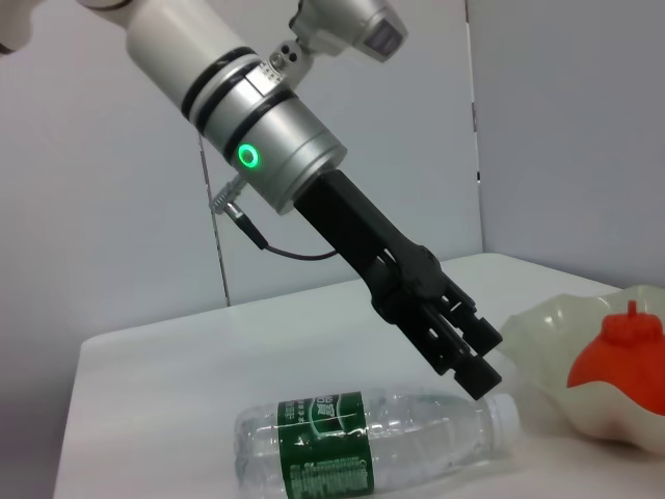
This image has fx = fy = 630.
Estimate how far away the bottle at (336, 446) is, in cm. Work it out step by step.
Physical size ≈ 18.7 cm
Endpoints: (236, 459), (518, 423)
Size in the image = √((518 - 236)² + (459 - 423)²) = 284 px
Depth = focal length · physical size / size in the image = 630 · 18.7 / 284 = 41.5 cm
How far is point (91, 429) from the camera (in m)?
0.54
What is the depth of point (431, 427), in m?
0.40
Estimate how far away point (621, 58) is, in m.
0.68
